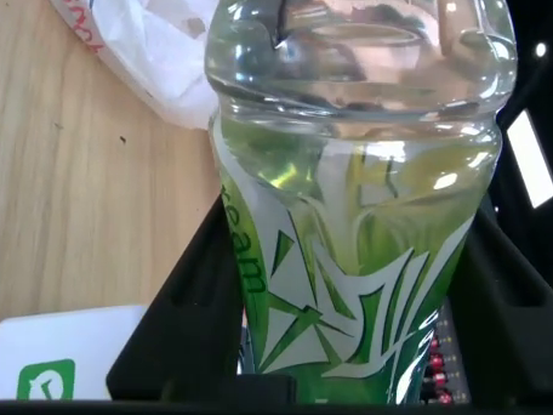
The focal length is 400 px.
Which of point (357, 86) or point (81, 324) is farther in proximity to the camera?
point (81, 324)

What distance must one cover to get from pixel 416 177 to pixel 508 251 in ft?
0.116

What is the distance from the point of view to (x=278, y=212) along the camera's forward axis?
0.257 feet

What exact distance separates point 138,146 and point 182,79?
7.2cm

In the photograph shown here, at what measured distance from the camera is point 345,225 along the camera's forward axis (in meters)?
0.075

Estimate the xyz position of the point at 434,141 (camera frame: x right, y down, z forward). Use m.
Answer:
(0.030, -0.012, 0.072)

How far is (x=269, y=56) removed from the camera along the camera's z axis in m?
0.075

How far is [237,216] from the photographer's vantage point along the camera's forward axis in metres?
0.086

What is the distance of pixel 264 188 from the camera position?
0.253 ft

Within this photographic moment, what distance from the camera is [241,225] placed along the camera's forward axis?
3.37 inches

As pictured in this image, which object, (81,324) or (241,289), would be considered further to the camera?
(81,324)

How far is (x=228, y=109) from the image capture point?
3.16 inches

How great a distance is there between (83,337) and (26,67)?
13.5 centimetres

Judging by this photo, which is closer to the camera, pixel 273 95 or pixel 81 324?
pixel 273 95

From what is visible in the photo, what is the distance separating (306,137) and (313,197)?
0.037ft

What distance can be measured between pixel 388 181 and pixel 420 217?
0.41 inches

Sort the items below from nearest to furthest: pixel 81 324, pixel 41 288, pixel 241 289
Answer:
pixel 241 289 < pixel 81 324 < pixel 41 288

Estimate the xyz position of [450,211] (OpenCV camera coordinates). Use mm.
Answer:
(35, 1, 76)

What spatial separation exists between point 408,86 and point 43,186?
0.603ft

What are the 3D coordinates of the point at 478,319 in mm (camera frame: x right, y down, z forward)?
(44, 24, 82)

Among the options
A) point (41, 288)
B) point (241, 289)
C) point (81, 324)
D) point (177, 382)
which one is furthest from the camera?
point (41, 288)

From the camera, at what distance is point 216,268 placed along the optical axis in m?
0.093

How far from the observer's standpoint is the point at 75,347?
0.144 m
